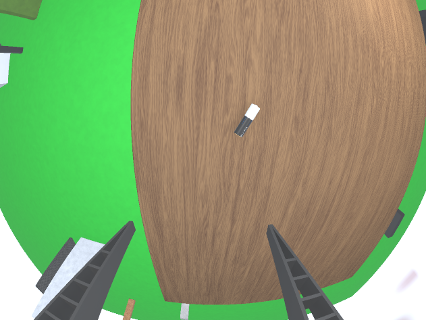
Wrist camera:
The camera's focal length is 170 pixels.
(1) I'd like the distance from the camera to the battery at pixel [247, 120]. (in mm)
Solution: 235 mm
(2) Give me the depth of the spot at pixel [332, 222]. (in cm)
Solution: 33.3 cm
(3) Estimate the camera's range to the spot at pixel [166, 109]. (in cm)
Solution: 24.1 cm
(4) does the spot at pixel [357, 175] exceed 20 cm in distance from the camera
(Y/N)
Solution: Y
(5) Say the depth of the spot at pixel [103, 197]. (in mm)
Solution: 1287 mm
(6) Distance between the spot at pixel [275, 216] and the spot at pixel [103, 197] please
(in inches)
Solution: 58.4 in
